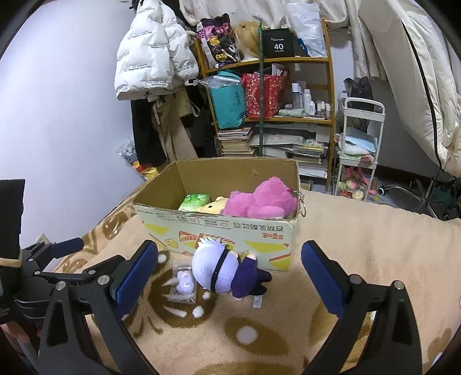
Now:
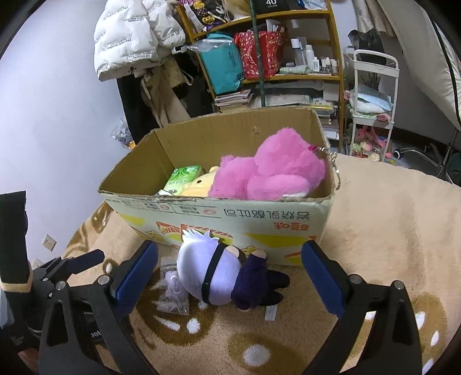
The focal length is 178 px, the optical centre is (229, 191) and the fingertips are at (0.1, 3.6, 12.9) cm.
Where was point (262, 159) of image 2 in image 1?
[258, 195]
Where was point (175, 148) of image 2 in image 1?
[190, 178]
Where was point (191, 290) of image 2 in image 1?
[202, 280]
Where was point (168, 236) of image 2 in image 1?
[183, 243]
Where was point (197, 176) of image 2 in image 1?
[206, 202]
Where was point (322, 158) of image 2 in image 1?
[295, 197]
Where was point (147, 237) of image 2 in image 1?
[162, 244]
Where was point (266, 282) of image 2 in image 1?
[255, 277]
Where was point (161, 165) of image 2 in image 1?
[176, 190]
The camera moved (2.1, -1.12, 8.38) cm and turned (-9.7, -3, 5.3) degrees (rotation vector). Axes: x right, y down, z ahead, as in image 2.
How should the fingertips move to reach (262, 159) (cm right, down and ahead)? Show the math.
Match in image 1: (258, 195)
Lens distortion: small
Corrected for the turn = (258, 195) rotated by (9.7, 3, -5.3) degrees = (267, 161)
Parallax in x = 267 - 262 = 5 px, too small to triangulate
Depth ~ 13.2 cm
Right of the camera = (x - centre x) * depth / focal length = (262 - 229) * 13.2 / 178 = 2.4 cm
Down from the camera = (y - centre y) * depth / focal length = (159 - 191) * 13.2 / 178 = -2.4 cm
From the fingertips = (right, down, depth) - fingertips = (2.4, -2.4, 13.2) - (0.1, 3.6, 12.9) = (2.3, -6.0, 0.3) cm
Between the fingers? no
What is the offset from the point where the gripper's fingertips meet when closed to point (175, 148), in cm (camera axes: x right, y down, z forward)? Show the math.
Match in image 1: (190, 178)
Lens distortion: too large to triangulate
Depth ~ 27.9 cm
Right of the camera ~ -8.9 cm
Down from the camera ~ -7.1 cm
From the fingertips = (right, down, depth) - fingertips = (-8.9, -7.1, 27.9) - (0.1, 3.6, 12.9) = (-9.0, -10.7, 15.0) cm
Between the fingers? no
